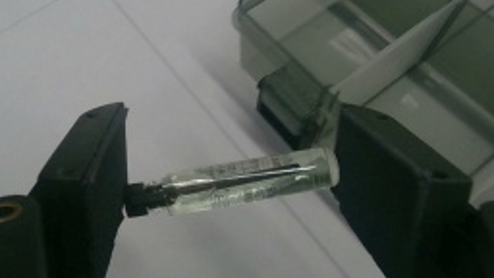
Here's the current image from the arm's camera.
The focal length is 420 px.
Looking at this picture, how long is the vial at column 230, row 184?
43 millimeters
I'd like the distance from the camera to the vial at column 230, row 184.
83 millimeters
